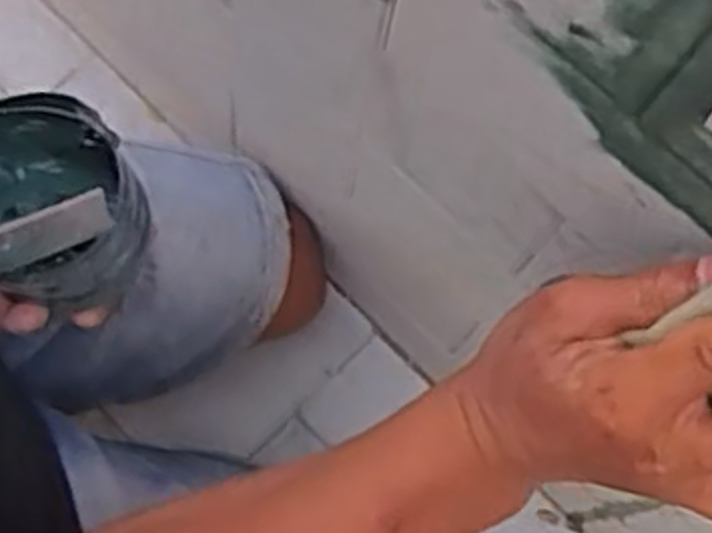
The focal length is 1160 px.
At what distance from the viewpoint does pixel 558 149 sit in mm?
445

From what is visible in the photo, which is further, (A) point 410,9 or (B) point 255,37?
(B) point 255,37

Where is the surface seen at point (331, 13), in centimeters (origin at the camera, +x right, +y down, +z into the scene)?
(-1.1, -11.1, 50.6)

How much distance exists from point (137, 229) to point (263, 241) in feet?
0.598

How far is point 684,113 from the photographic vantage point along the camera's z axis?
0.363m

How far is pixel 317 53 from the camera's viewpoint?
554 mm

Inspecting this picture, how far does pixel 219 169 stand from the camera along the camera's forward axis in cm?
72.9

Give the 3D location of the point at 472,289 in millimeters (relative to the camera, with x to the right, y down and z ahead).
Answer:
(63, 12, 638)

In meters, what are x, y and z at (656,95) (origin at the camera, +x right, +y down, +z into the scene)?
(0.092, -0.053, 0.367)

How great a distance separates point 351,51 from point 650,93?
0.592ft

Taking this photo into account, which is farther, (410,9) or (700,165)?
(410,9)

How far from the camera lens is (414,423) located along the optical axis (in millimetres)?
437

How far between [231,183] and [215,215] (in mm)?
33

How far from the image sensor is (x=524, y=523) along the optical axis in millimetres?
829

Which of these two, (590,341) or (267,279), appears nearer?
(590,341)

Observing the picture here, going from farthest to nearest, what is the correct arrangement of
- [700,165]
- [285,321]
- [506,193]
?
[285,321] → [506,193] → [700,165]

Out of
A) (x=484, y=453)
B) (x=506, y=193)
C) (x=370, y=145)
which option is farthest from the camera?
(x=370, y=145)

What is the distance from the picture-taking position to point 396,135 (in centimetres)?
55.5

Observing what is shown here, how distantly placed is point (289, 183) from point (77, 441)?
234 mm

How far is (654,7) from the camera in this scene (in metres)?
0.334

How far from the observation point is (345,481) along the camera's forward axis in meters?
0.432

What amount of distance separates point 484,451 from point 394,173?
20.4 cm

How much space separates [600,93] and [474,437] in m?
0.131
